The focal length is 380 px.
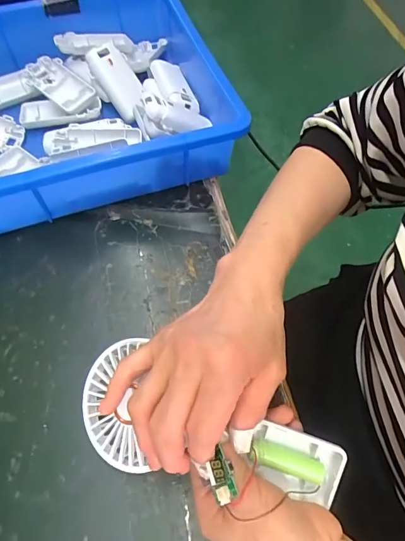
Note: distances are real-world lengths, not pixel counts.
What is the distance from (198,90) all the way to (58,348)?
345mm

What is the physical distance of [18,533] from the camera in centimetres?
27.4

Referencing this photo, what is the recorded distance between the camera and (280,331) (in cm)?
23.3

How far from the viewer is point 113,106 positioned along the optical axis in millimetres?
476

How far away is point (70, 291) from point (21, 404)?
107mm

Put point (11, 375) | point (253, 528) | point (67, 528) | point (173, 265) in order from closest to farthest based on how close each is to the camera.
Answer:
1. point (253, 528)
2. point (67, 528)
3. point (11, 375)
4. point (173, 265)

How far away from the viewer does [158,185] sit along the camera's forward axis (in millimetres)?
411

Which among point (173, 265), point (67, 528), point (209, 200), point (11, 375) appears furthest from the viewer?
point (209, 200)

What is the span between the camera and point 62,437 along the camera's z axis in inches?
11.93

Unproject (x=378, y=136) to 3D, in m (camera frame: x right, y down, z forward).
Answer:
(0.135, -0.103, 0.291)

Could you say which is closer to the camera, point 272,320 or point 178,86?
point 272,320

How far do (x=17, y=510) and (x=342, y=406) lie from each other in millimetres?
286

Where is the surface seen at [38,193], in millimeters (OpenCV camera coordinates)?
(-153, -72, 355)

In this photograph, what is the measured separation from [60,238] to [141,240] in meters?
0.084

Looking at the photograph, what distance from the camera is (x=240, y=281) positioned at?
24.8 centimetres

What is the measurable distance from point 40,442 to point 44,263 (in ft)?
0.549

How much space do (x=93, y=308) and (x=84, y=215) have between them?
0.353 feet

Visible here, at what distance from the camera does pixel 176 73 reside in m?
0.483

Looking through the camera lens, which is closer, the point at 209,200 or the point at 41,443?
the point at 41,443

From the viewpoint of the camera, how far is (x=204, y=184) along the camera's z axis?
432 millimetres

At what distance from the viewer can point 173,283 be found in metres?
0.373

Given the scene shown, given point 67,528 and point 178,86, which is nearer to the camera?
point 67,528

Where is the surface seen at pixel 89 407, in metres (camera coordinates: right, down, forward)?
(-0.082, 0.100, 0.276)
